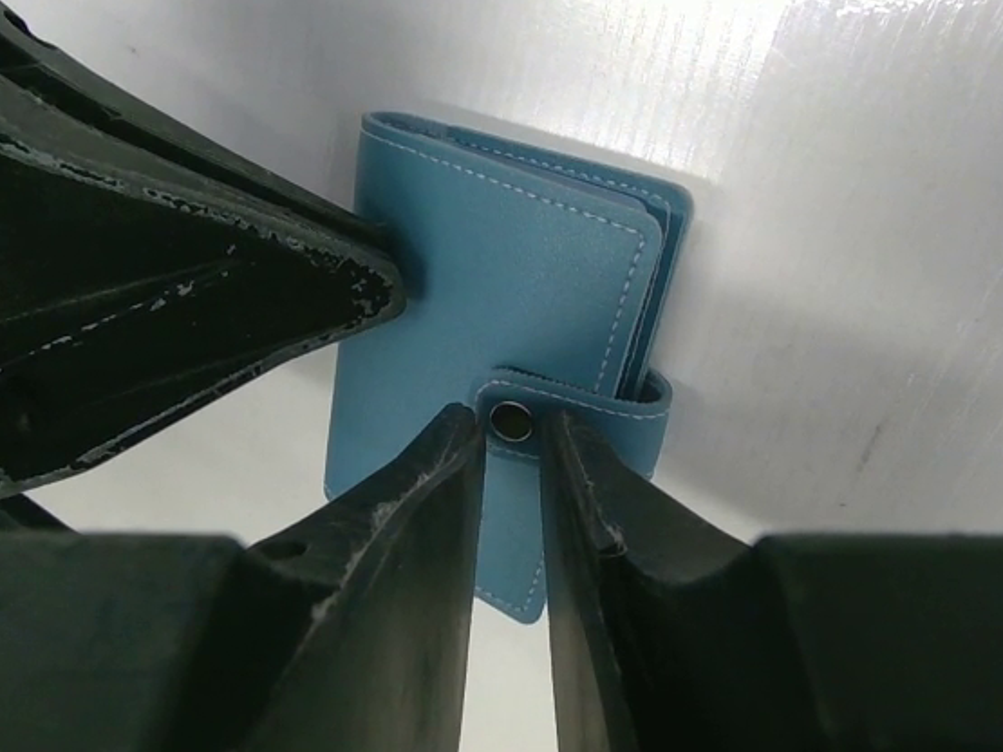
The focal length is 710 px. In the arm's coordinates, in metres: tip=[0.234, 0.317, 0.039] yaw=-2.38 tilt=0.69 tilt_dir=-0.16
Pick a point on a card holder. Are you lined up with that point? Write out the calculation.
Card holder: at (537, 253)
Spot straight below the gripper: (519, 419)
Gap right in the picture: about 0.002 m
Gap up in the picture: about 0.035 m
Picture right, in the arm's axes = (cos(yaw), sin(yaw)) = (cos(-2.38), sin(-2.38)) = (-0.724, -0.690)
Picture up, in the arm's axes = (-sin(yaw), cos(yaw)) = (0.690, -0.724)
Move = gap right * picture right + gap up * picture up = 0.002 * (-0.724, -0.690) + 0.035 * (0.690, -0.724) = (0.023, -0.027) m
Goal = tip + move = (0.234, 0.317) + (0.023, -0.027) = (0.257, 0.290) m
Length of the move = sqrt(0.023^2 + (-0.027)^2) = 0.035 m
Lined up (within 0.02 m)? 0.035 >= 0.02, so no
